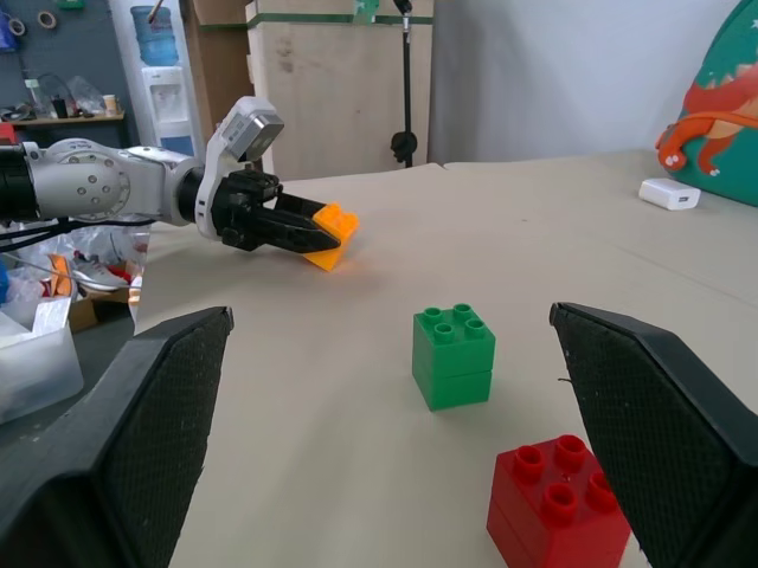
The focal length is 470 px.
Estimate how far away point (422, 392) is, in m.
0.240
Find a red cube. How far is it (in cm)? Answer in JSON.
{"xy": [557, 517], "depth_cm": 13.3}
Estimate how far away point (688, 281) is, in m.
0.353
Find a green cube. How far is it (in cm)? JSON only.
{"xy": [454, 343], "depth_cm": 21.8}
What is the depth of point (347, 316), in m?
0.314
